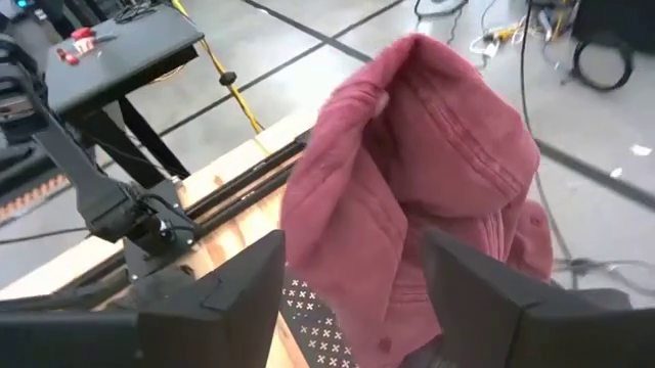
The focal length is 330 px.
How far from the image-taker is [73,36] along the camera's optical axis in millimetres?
1112

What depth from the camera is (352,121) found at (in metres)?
0.17

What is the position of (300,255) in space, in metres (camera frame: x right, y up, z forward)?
(-0.013, -0.037, 0.178)

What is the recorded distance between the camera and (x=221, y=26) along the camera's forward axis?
366.2 centimetres

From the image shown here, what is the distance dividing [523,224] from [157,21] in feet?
3.89

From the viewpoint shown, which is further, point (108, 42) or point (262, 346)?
point (108, 42)

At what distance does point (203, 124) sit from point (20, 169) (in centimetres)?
171.4

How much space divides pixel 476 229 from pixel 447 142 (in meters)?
0.07

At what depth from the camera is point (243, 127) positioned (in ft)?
7.66

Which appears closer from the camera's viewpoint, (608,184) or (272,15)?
(608,184)

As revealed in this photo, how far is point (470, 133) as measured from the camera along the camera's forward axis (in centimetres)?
18.9

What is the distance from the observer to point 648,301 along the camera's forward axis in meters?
1.05

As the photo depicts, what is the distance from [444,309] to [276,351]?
41.2 cm

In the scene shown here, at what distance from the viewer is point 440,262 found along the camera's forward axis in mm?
92

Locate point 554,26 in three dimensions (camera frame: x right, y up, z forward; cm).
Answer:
(141.4, 98.8, 202.0)

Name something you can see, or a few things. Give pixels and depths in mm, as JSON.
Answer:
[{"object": "maroon hat", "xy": [420, 174], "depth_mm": 204}]

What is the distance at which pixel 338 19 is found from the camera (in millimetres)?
3012

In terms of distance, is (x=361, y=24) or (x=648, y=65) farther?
(x=361, y=24)
